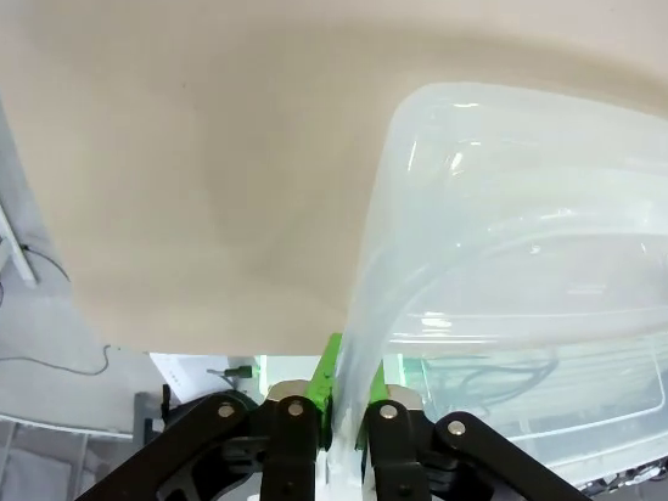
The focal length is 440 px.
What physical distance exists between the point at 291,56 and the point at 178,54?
0.140ft

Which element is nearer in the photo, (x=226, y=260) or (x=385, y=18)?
(x=385, y=18)

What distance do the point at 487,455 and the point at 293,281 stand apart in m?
0.165

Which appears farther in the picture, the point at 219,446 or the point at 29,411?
the point at 29,411

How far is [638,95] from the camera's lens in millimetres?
187

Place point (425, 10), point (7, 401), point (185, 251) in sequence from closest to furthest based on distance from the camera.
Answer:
1. point (425, 10)
2. point (185, 251)
3. point (7, 401)

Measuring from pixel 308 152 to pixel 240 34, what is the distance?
0.060 meters

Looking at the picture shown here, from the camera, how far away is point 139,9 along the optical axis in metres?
0.129

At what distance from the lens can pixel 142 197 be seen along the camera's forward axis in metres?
0.186

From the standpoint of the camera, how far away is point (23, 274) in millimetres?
1203

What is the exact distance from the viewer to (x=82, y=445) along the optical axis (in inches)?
80.45

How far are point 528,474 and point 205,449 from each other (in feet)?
0.244

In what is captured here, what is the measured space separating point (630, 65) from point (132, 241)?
10.52 inches

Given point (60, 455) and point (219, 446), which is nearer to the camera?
point (219, 446)

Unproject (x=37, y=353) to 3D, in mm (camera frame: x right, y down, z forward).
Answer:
(-1248, 432, 1533)

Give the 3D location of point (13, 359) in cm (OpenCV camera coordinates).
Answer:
(-140.5, 47.8, 154.3)

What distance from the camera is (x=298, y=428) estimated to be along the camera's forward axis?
9.9 centimetres

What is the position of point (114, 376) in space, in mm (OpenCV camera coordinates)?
(-955, 551, 1715)

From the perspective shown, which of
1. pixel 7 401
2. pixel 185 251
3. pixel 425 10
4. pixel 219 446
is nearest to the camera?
pixel 219 446

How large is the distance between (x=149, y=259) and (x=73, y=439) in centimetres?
255.1

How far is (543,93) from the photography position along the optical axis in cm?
18.0

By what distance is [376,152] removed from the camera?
193mm

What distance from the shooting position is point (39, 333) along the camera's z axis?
4.761ft
